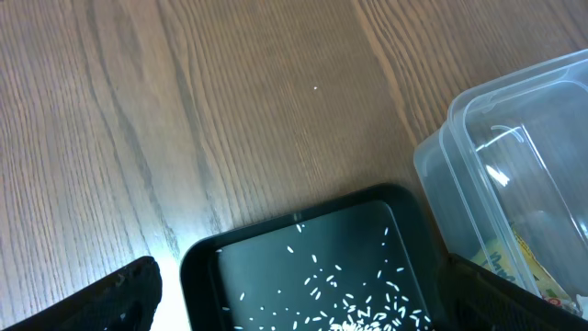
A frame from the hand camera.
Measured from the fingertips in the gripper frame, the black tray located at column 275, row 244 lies 1.8 cm to the left, 10.3 cm down and 13.3 cm forward.
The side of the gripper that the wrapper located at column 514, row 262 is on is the right.
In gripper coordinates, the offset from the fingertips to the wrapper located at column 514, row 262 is 12.3 cm to the right, 4.9 cm down and 5.5 cm forward.
